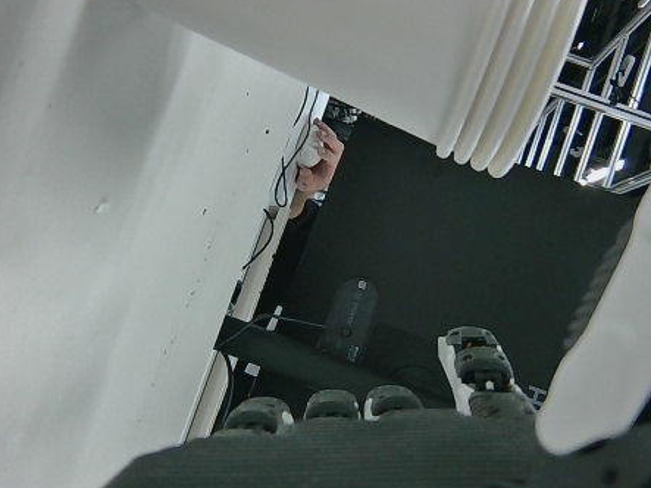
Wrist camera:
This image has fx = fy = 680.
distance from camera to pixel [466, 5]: 167mm.
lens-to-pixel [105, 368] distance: 300mm.
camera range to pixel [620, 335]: 82mm.
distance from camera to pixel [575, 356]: 87mm.
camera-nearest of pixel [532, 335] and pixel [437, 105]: Pixel [437, 105].
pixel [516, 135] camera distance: 184mm.
